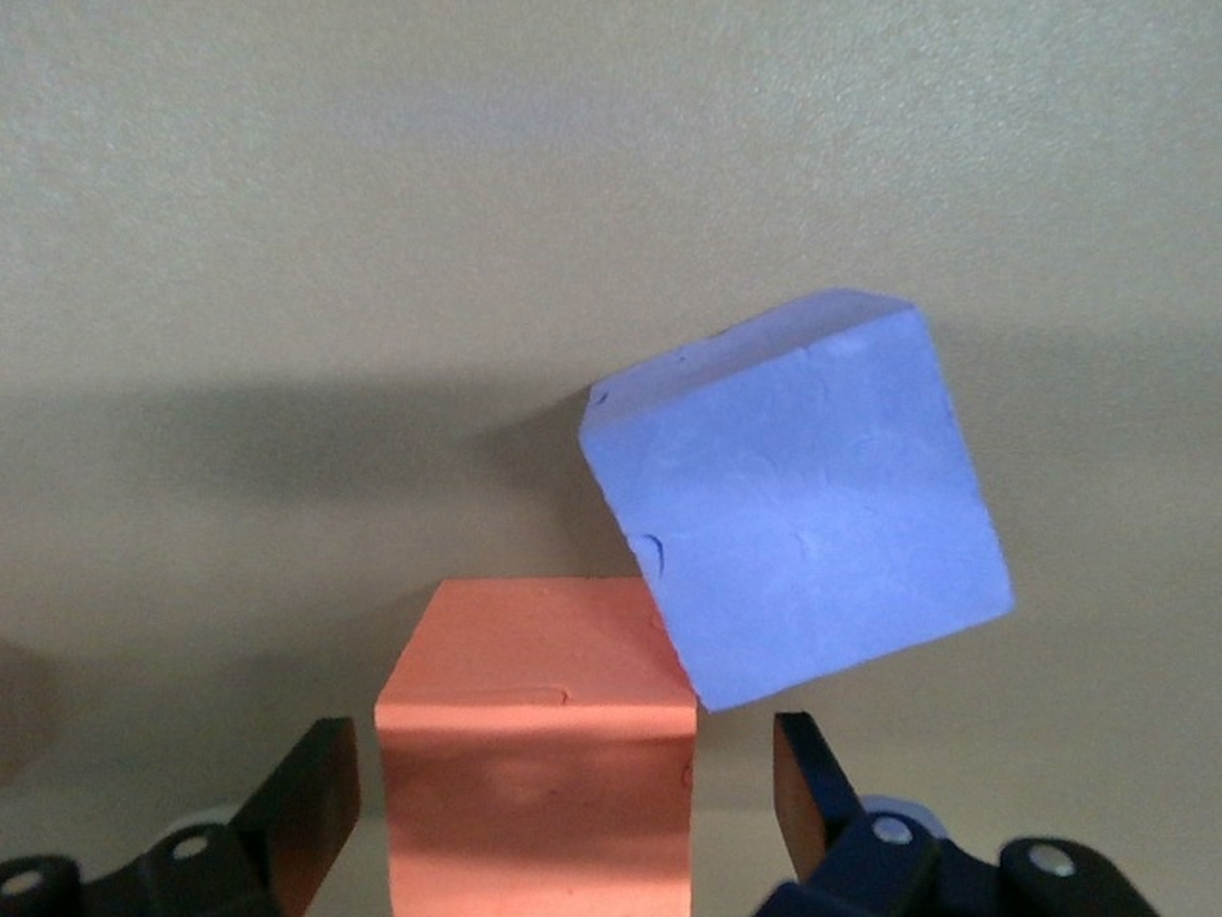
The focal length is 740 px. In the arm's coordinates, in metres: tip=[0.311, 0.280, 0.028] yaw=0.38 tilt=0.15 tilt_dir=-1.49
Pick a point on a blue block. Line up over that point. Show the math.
Blue block: pixel (778, 459)
Going straight down, the gripper lands at: (567, 730)
Error right in the picture ~ 0.039 m
Error up in the picture ~ 0.068 m
Picture right, in the arm's axes = (cos(yaw), sin(yaw)) = (cos(0.38), sin(0.38)) = (0.929, 0.371)
Picture up, in the arm's axes = (-sin(yaw), cos(yaw)) = (-0.371, 0.929)
Move = error right * picture right + error up * picture up = 0.039 * (0.929, 0.371) + 0.068 * (-0.371, 0.929) = (0.011, 0.078) m
Goal = tip + move = (0.311, 0.280) + (0.011, 0.078) = (0.322, 0.358) m
Distance to move = sqrt(0.011**2 + 0.078**2) = 0.079 m
Lined up to begin with (within 0.02 m)? 0.079 >= 0.02, so no
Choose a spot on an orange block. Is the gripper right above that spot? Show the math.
Orange block: pixel (537, 705)
Going straight down, the gripper lands at: (567, 730)
Error right in the picture ~ -0.003 m
Error up in the picture ~ 0.022 m
Picture right, in the arm's axes = (cos(yaw), sin(yaw)) = (cos(0.38), sin(0.38)) = (0.929, 0.371)
Picture up, in the arm's axes = (-sin(yaw), cos(yaw)) = (-0.371, 0.929)
Move = error right * picture right + error up * picture up = -0.003 * (0.929, 0.371) + 0.022 * (-0.371, 0.929) = (-0.011, 0.019) m
Goal = tip + move = (0.311, 0.280) + (-0.011, 0.019) = (0.300, 0.299) m
Distance to move = sqrt((-0.011)**2 + 0.019**2) = 0.022 m
Lined up (within 0.02 m)? 0.022 >= 0.02, so no
